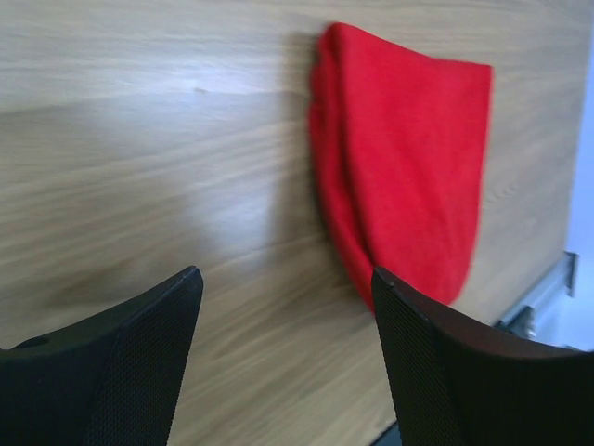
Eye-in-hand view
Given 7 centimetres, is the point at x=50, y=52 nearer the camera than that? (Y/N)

N

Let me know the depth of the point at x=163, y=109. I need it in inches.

About 6.8 inches

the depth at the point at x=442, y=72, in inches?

About 10.9 inches

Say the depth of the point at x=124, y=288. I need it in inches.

About 6.9 inches

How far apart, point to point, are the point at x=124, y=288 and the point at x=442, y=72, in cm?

About 26.6 centimetres

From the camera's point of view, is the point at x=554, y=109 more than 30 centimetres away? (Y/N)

Y

